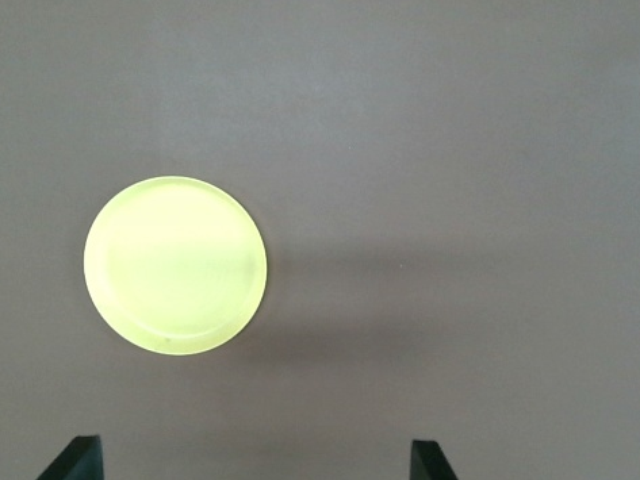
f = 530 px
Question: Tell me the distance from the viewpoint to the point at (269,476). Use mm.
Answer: Estimated at 582 mm.

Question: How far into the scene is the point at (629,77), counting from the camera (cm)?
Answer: Estimated at 54.3 cm.

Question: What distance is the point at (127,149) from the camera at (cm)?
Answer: The camera is 52.5 cm from the point at (127,149).

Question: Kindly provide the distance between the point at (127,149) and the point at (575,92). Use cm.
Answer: About 45.6 cm.

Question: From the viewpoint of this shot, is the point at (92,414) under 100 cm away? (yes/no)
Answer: yes

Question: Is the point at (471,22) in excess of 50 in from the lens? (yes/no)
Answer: no

